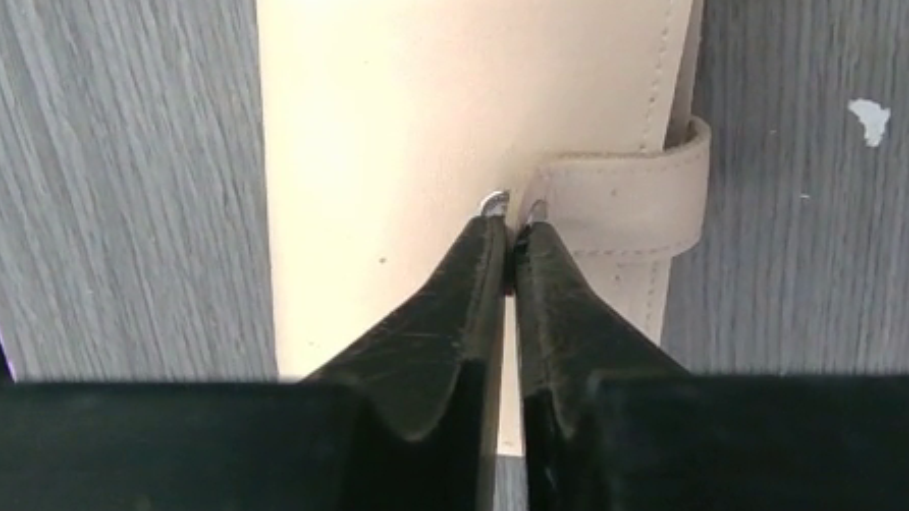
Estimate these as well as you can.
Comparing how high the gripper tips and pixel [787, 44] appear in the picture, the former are lower.
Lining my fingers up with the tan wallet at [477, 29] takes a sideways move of 0.004 m to the left.
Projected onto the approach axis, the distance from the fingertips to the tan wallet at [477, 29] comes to 0.022 m.
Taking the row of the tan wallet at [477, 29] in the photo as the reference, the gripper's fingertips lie below it.
